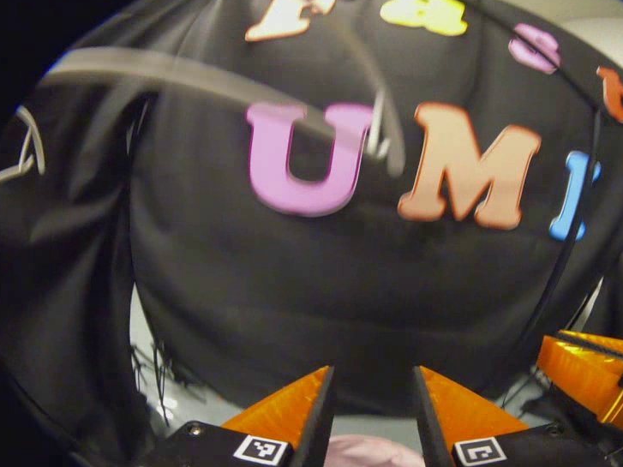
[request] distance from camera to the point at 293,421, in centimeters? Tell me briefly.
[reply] The range from the camera to the point at 293,421 is 8.6 centimeters.
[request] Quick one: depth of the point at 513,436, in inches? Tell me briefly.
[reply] From the lens, the point at 513,436 is about 1.7 inches away.
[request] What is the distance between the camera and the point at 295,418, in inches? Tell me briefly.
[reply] The point at 295,418 has a depth from the camera of 3.5 inches.
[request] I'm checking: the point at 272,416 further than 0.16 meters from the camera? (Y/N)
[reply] N
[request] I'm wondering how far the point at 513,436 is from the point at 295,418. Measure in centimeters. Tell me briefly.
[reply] Between the point at 295,418 and the point at 513,436, the distance is 8.3 centimeters.
